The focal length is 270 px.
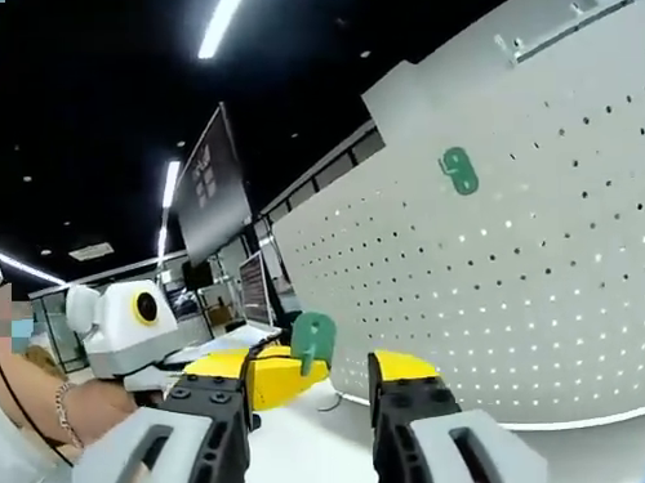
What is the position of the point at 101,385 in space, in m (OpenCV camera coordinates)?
(-0.163, 0.114, 0.133)

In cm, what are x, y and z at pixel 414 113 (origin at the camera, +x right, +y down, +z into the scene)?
(95.9, -128.2, 245.3)

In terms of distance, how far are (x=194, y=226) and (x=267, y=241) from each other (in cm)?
518.5

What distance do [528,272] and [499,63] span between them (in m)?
2.734

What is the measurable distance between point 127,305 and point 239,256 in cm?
486.9

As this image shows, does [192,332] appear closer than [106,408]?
No

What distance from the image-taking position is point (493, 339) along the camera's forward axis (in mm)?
231

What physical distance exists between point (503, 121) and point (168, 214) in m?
4.791

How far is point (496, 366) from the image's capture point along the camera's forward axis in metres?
0.231

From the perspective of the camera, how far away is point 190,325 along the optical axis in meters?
3.756

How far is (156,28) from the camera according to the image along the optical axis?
1.180 meters

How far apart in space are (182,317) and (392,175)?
465.7 cm

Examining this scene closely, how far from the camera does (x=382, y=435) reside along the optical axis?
0.066 meters

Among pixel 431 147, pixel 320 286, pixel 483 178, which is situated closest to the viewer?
pixel 483 178

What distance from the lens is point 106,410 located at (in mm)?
121

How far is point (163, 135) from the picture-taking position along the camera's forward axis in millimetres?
2375

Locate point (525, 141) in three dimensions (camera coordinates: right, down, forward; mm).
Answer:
(168, -78, 166)

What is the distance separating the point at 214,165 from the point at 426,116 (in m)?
2.349

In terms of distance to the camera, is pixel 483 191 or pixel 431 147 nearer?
pixel 483 191

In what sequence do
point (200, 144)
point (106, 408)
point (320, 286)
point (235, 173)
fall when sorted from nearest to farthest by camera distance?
point (106, 408), point (320, 286), point (235, 173), point (200, 144)

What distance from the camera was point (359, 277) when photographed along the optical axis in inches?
14.43

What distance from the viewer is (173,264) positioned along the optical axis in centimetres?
527.0

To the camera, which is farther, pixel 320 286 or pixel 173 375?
pixel 320 286
